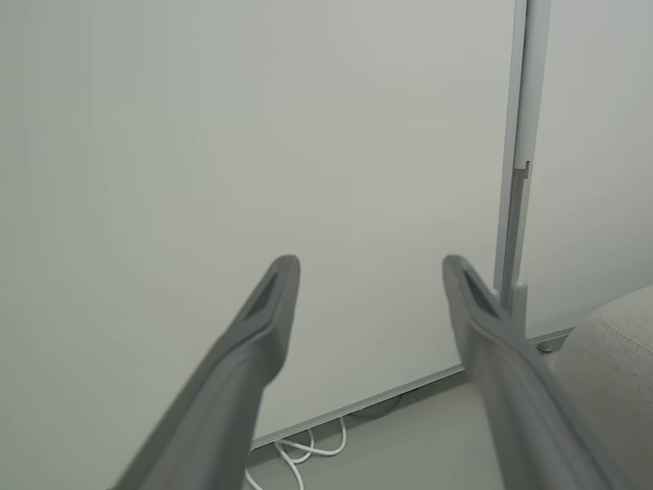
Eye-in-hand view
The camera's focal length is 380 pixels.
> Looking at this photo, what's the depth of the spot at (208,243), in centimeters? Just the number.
55
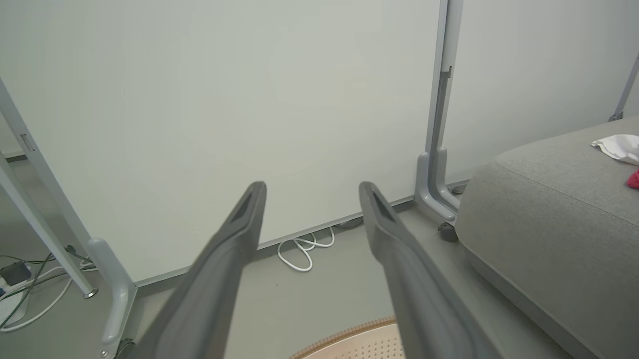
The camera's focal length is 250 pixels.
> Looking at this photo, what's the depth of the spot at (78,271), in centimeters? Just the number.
69
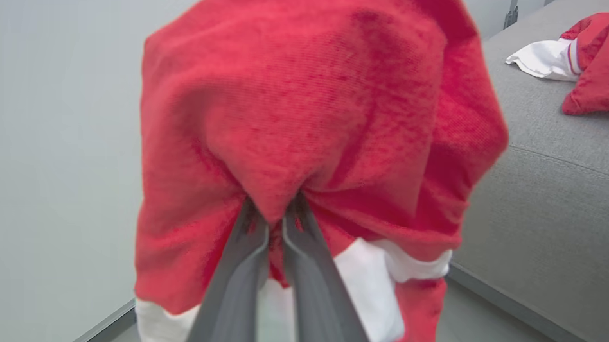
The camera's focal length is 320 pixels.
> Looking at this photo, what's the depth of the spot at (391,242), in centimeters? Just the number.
11
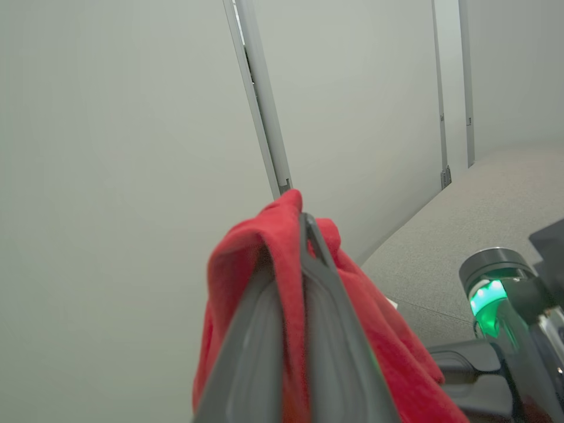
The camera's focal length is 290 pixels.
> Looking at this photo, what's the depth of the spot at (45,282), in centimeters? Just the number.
46
